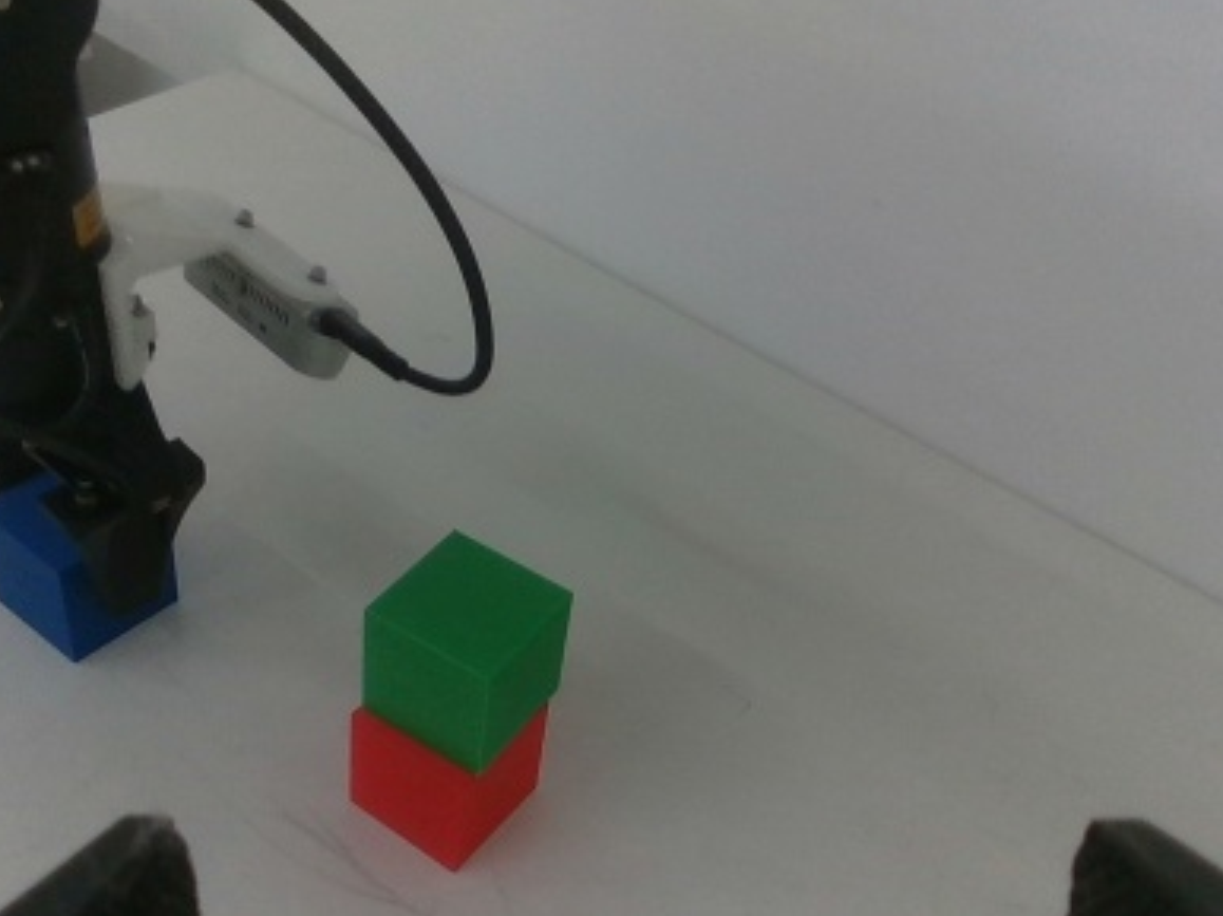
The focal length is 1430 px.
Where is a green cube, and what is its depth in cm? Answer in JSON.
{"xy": [470, 635], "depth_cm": 44.6}
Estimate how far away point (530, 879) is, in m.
0.506
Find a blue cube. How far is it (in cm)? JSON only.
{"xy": [71, 565], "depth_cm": 52.2}
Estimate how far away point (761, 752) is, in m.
0.562
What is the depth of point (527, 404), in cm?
70.8
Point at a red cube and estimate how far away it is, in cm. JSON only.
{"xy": [445, 778], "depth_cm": 47.5}
